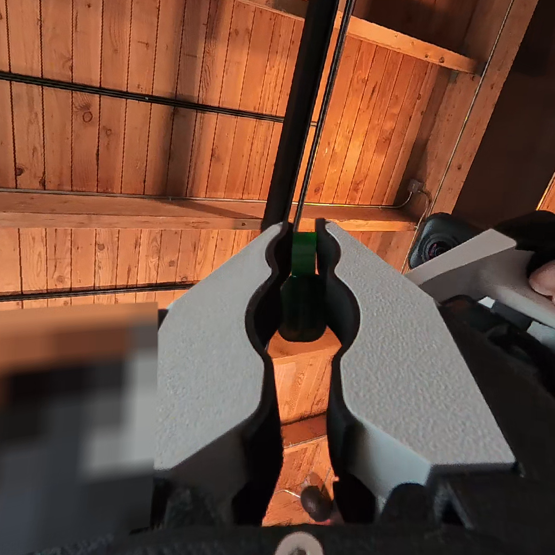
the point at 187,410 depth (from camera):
7.5 centimetres
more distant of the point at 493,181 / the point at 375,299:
the point at 493,181
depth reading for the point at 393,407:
7.2 centimetres
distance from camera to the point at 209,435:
7.0 centimetres
